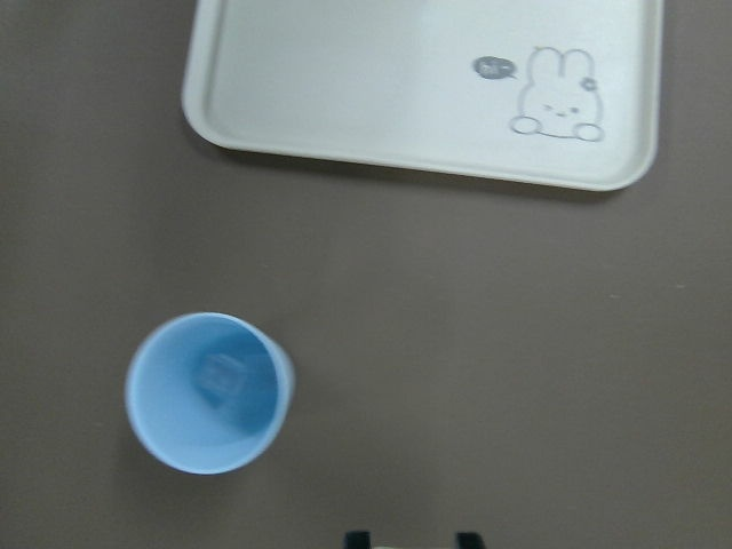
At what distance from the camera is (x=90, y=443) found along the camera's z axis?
333 mm

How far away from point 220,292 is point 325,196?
9.3 cm

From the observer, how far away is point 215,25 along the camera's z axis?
36.5 cm

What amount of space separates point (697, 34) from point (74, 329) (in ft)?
1.50

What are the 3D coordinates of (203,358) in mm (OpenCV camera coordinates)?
(-99, 52, 320)

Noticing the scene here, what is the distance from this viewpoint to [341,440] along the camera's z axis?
32.8 centimetres

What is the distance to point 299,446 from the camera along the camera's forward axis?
1.077 feet

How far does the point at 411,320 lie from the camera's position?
337 millimetres

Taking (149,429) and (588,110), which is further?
(588,110)

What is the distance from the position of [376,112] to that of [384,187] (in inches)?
2.02

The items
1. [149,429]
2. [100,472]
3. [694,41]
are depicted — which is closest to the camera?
[149,429]

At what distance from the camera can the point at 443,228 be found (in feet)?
1.13

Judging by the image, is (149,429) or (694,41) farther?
(694,41)

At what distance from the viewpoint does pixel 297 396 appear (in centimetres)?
33.2

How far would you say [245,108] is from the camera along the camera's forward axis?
35.8 cm

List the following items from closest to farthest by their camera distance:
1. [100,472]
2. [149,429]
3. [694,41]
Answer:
1. [149,429]
2. [100,472]
3. [694,41]

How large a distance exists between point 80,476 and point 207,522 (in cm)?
8.6

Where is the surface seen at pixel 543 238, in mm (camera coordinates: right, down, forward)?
(114, -22, 341)

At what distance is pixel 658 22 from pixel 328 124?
0.763ft

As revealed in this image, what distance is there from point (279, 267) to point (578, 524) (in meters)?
0.24

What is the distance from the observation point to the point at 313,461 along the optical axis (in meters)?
0.33

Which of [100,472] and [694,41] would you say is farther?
[694,41]

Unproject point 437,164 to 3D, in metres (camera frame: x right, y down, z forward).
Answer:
(0.046, -0.071, 0.346)
